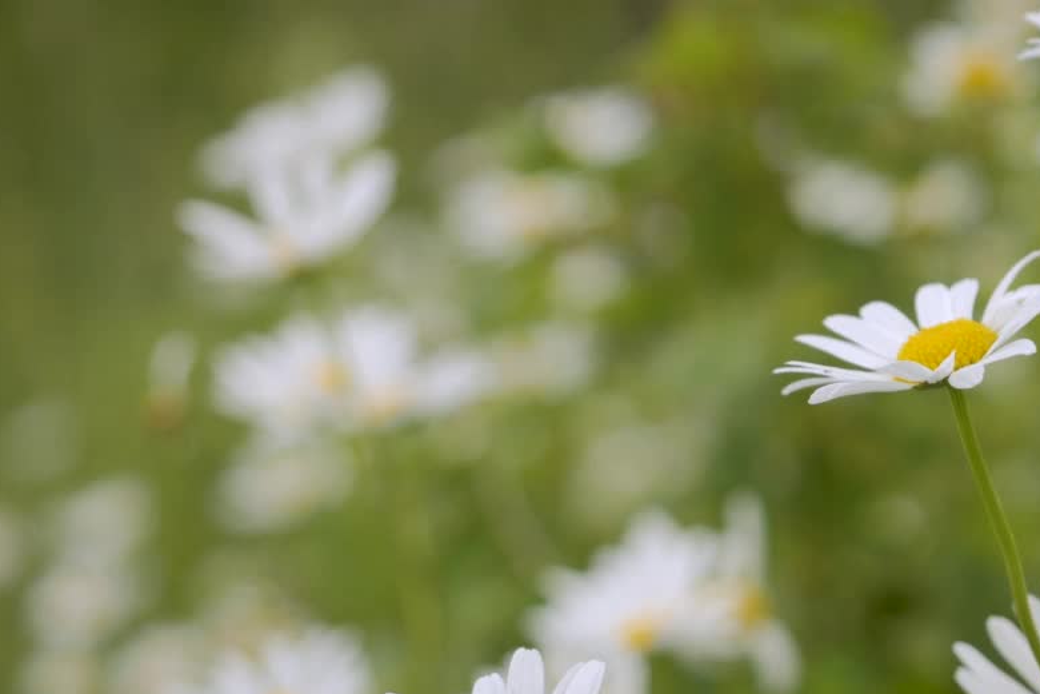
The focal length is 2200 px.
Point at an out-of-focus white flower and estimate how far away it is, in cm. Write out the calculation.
Position in the image: (290, 218)
Edges: (192, 256), (392, 180)
Size in pixels = √((392 - 192)² + (256 - 180)²) = 214 px
Physical size ≈ 4.4 cm
Depth = focal length · physical size / size in pixels = 2200 · 4.4 / 214 = 45.2 cm
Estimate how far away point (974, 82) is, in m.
0.589
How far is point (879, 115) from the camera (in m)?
0.555
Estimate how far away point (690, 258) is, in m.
0.550
